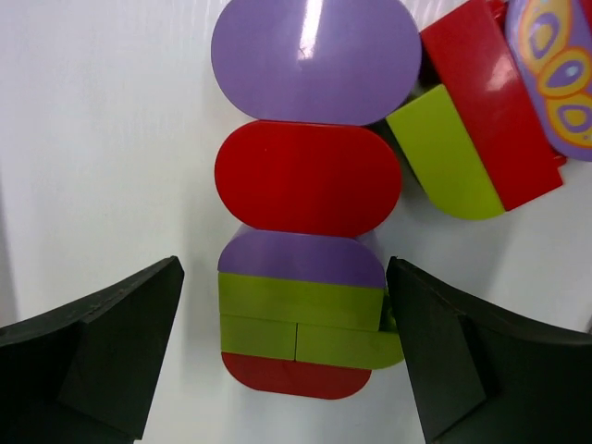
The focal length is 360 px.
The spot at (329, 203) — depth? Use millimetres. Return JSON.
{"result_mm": 127}

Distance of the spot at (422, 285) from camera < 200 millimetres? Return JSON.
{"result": true}

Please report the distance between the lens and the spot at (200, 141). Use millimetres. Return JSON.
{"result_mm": 155}

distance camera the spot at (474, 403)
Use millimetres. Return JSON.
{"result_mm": 78}

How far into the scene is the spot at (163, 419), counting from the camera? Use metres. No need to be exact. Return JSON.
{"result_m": 0.22}

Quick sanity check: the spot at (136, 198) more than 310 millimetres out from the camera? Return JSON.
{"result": false}

